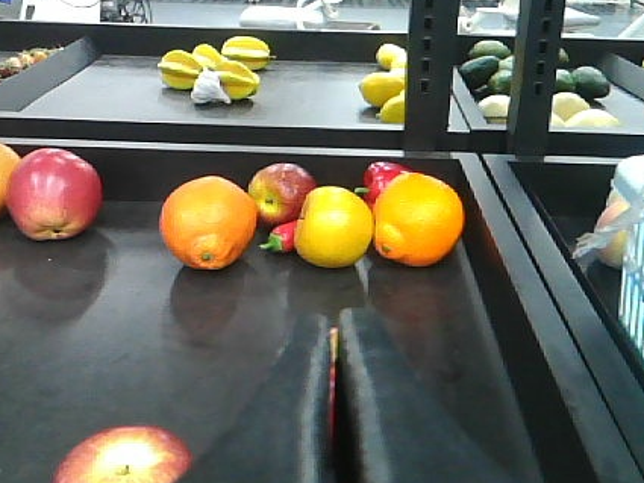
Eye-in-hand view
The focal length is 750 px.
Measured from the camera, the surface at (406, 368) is 3.9 in away.
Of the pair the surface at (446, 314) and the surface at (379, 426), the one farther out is the surface at (446, 314).
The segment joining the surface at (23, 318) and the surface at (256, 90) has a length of 29.6 in.
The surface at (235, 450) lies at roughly 3.2 in from the camera.
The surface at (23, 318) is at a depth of 26.3 in.
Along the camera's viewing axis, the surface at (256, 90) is 52.1 in out.
